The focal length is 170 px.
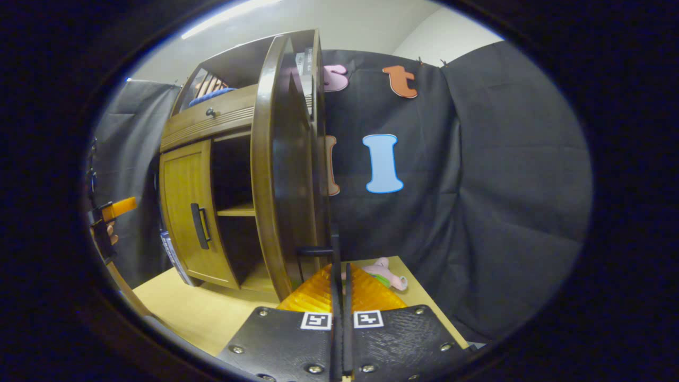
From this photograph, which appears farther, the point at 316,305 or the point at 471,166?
the point at 471,166

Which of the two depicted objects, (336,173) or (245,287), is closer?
(245,287)

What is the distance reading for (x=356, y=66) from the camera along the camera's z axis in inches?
27.09

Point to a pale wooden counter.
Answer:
(211, 313)

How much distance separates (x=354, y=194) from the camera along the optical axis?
0.749 meters

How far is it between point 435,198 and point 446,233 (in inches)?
9.95

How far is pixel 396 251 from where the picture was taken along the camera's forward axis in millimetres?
796

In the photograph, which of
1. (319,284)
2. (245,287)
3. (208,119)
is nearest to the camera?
(319,284)

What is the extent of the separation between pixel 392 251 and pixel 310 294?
809mm

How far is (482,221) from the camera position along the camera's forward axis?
595 millimetres

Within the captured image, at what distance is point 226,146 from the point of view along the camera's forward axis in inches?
14.97

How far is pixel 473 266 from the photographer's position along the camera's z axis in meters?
0.624

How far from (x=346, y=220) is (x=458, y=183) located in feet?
2.085

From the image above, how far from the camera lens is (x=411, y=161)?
0.739 meters

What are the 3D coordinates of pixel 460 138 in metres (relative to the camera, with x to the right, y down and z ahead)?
(0.660, -0.354, 0.712)

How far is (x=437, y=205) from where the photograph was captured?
0.770 m

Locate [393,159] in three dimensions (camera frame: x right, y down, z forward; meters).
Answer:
(0.248, -0.183, 0.738)

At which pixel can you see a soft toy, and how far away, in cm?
[387, 274], 47.6 cm

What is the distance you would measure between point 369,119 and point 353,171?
0.977 ft
